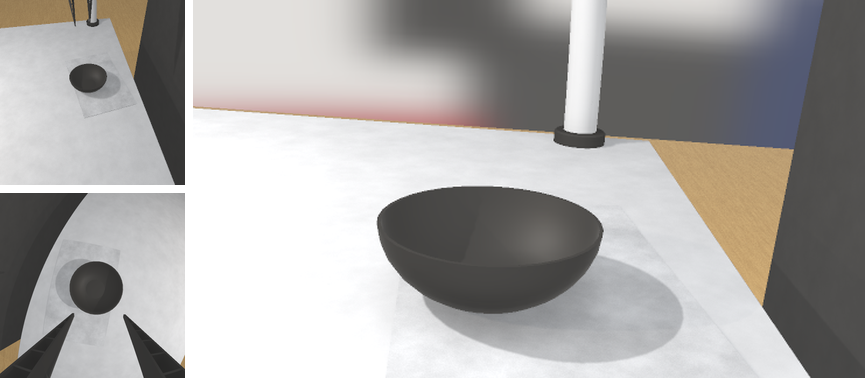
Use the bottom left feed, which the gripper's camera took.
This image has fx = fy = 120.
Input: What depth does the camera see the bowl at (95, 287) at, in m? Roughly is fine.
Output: 0.45 m
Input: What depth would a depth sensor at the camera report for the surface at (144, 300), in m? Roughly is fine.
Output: 0.46 m
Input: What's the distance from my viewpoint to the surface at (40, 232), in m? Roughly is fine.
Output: 0.72 m
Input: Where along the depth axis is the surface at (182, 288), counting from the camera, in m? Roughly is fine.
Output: 0.47 m
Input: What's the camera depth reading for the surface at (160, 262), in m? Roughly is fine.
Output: 0.48 m
